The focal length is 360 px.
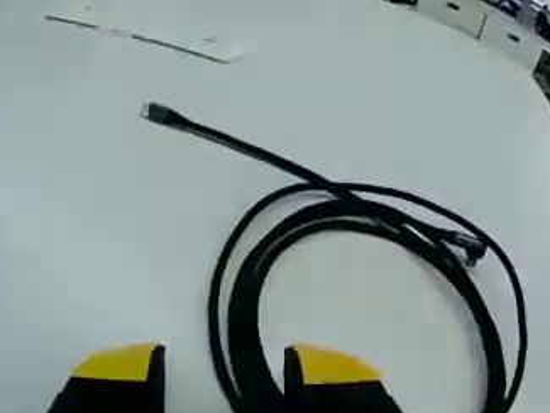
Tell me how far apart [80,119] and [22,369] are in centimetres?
17.7

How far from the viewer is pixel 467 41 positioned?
2.195ft

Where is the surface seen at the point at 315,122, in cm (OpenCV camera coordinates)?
(3.2, -6.4, 26.8)

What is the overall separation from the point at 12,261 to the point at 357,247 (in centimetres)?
17.9

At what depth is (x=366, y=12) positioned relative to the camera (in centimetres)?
58.9

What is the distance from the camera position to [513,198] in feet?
0.856

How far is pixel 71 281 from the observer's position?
0.140 m

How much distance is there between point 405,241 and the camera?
195mm

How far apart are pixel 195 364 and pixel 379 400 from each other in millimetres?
78

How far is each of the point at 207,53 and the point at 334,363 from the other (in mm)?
310

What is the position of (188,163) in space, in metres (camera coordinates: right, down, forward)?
(-0.051, -0.026, 0.209)

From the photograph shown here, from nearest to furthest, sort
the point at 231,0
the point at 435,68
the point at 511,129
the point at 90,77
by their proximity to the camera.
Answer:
the point at 90,77 → the point at 511,129 → the point at 435,68 → the point at 231,0

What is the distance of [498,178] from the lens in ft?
0.906

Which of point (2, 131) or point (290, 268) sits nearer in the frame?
point (290, 268)

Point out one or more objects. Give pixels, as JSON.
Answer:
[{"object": "coiled Type-C cable", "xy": [373, 273]}]

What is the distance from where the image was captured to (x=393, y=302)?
0.558 feet

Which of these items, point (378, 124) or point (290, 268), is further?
point (378, 124)

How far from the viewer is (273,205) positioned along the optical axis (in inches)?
7.82
